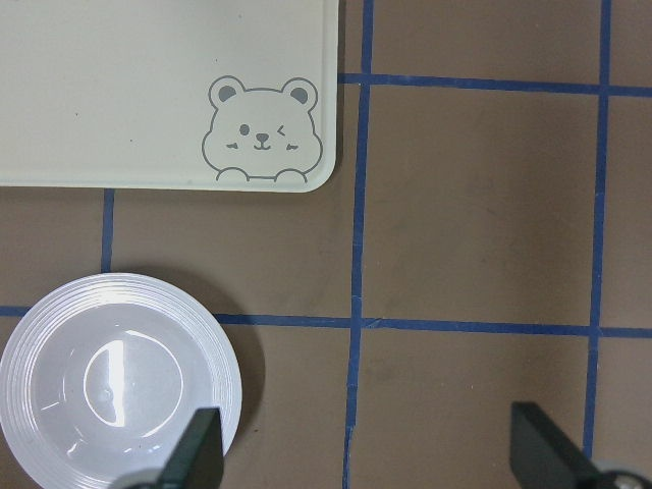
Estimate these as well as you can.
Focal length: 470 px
How big is the sideways gap from the hand to the white round plate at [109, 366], and which way? (Unit: cm) Digits only. Count right as positive.
-22.4
Is the white round plate beyond where the jaws end up after a 20cm advance along their pointing direction? Yes or no?
yes
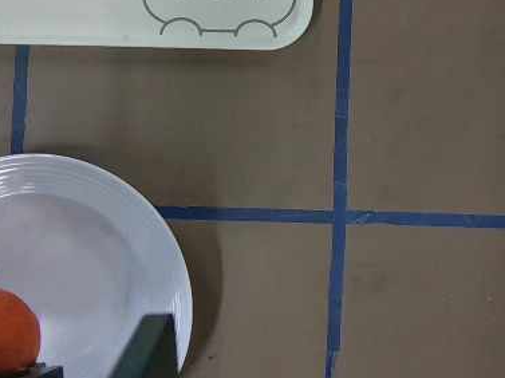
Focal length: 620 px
How big is the sideways gap from the hand to the plate at [67, 239], and which way? (Unit: cm) Digits only. Count right as positive.
-19.8
Is the plate at [67, 239] beyond where the jaws end up after a 40cm advance along their pointing direction? Yes or no?
no
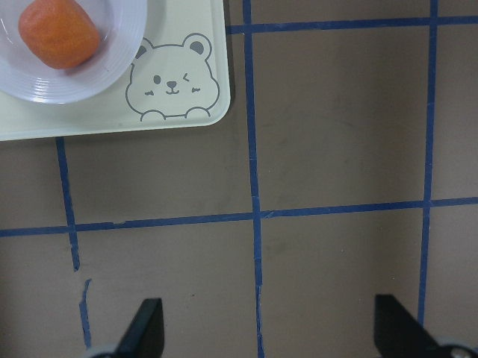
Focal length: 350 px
How big is the sideways gap from the hand to the orange, and which way? (Unit: cm) Digits only. Count right as positive.
-19.9
Is the white round plate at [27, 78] beyond where the jaws end up after a 13cm advance along their pointing direction? Yes or no?
yes
